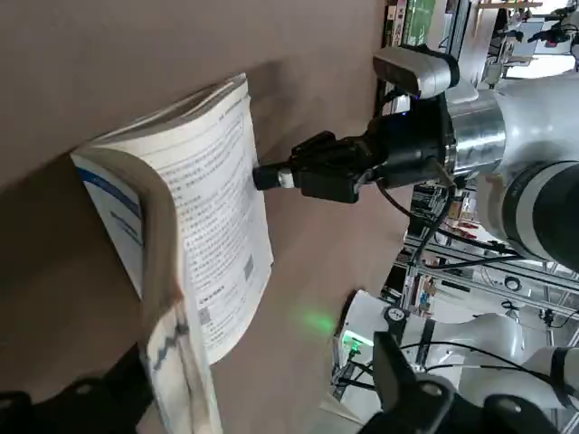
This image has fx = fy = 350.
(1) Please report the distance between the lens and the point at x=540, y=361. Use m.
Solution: 0.659
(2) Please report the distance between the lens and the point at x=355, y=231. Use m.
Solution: 0.777
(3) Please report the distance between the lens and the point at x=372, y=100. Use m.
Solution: 0.660
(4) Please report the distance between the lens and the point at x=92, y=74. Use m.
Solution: 0.201
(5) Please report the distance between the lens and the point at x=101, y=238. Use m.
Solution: 0.231
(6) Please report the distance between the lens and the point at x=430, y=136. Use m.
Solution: 0.320
